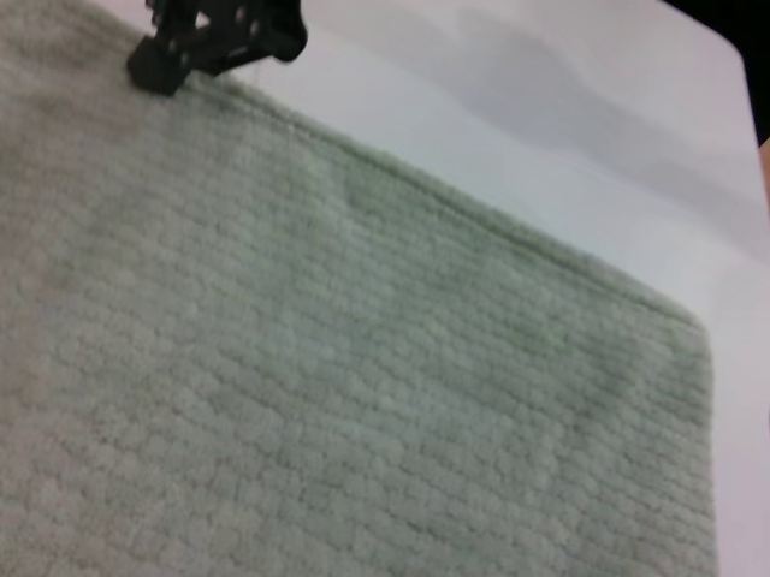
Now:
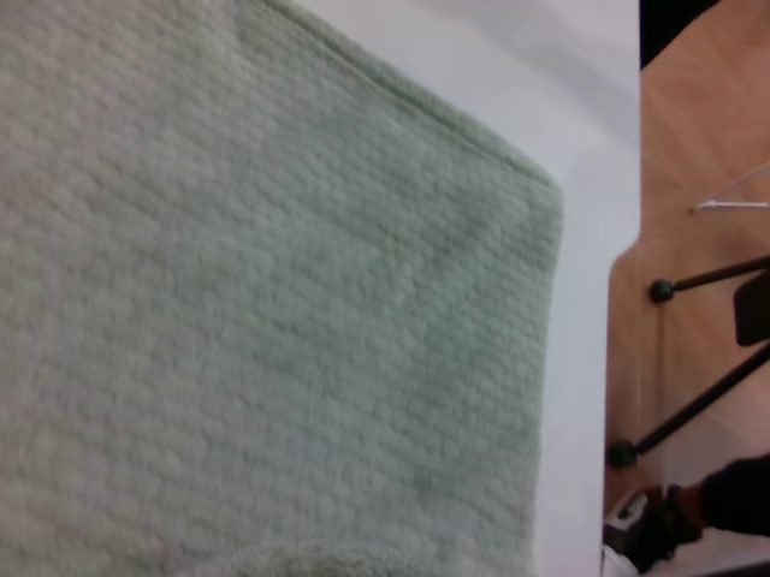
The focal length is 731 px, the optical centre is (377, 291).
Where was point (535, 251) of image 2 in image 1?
[686, 403]
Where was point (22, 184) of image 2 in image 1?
[144, 391]
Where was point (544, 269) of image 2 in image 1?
[699, 424]
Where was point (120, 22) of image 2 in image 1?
[235, 203]
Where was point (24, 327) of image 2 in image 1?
[148, 559]
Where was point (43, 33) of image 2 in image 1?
[161, 224]
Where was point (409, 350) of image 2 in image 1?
[561, 542]
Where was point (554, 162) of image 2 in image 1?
[687, 293]
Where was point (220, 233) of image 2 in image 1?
[345, 421]
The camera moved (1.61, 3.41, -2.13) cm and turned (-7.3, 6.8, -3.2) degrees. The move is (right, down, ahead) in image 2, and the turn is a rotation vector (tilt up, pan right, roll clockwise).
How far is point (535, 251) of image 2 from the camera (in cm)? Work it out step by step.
Same point in image 1: (686, 403)
Lens distortion: small
Corrected for the turn = (686, 403) rotated by (7.3, -6.8, 3.2) degrees = (581, 320)
Shift in y = 320 − 251 = 69 px
Pixels from centre = 320 − 291 = 29 px
Depth = (focal length × move down − pixels from centre × move ahead) ÷ shift = (731 × 3.41 − 29 × (-2.13)) ÷ 69 = (2492.71 − (-61.77)) ÷ 69 = 2554.48 ÷ 69 = 37.0 cm
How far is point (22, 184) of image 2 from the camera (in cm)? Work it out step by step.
Same point in image 1: (144, 391)
Lens distortion: small
Corrected for the turn = (144, 391) rotated by (7.3, -6.8, 3.2) degrees = (44, 284)
Shift in y = 284 − 184 = 100 px
Pixels from centre = 284 − 291 = -7 px
Depth = (focal length × move down − pixels from centre × move ahead) ÷ shift = (731 × 3.41 − (-7) × (-2.13)) ÷ 100 = (2492.71 − 14.91) ÷ 100 = 2477.8 ÷ 100 = 24.8 cm
